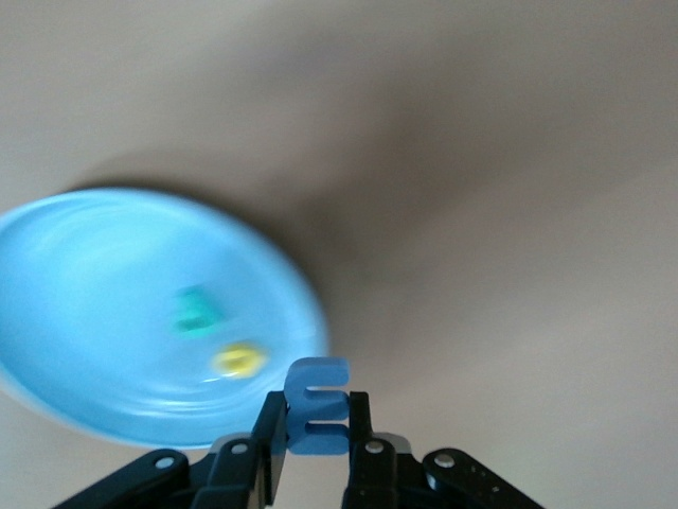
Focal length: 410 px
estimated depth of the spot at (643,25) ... 7.1 inches.
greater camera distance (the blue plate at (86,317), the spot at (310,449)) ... The blue plate at (86,317).
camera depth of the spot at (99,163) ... 8.3 inches.
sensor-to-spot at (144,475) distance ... 4.0 inches.
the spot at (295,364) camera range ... 5.9 inches.
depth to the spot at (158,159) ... 8.2 inches.
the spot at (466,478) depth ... 4.0 inches.
